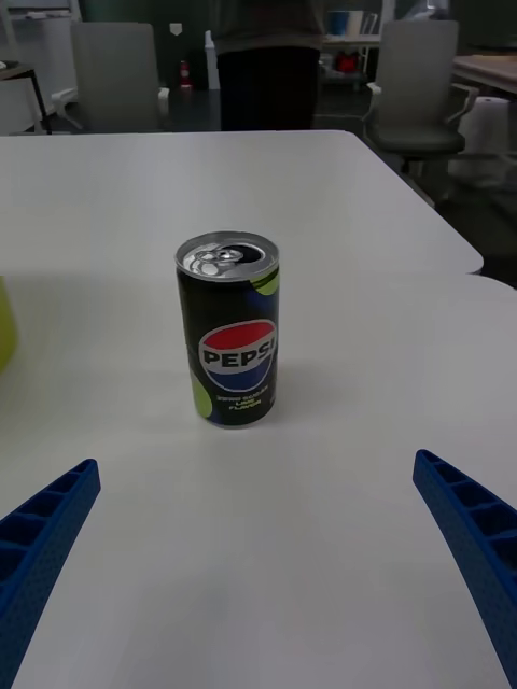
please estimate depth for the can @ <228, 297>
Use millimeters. Roughly 196 mm
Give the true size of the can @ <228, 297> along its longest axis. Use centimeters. Roughly 11.1 cm
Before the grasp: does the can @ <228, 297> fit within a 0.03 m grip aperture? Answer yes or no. No
